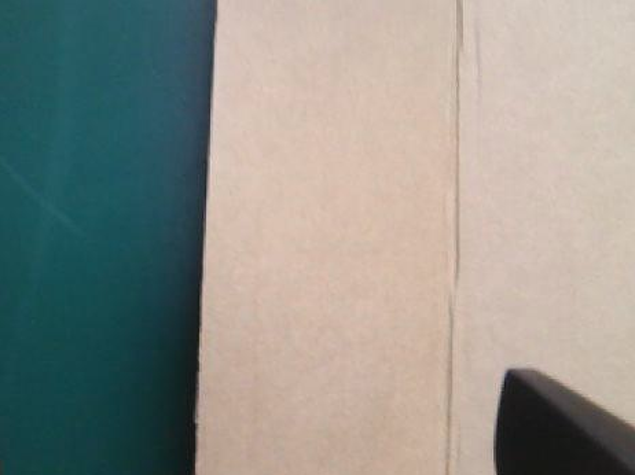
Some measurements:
the teal-green cover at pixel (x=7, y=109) sideways correction (mm; use signs: + is left) ... +93
the teal-green cover along-axis offset from the fingertips (mm) ... 183
